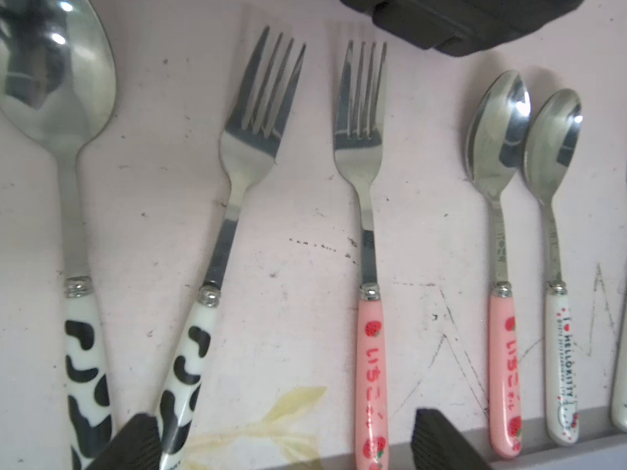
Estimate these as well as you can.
Q: Can you tell me the distance from the gripper's fingers to the spoon at (555, 130), in inches?
A: 7 in.
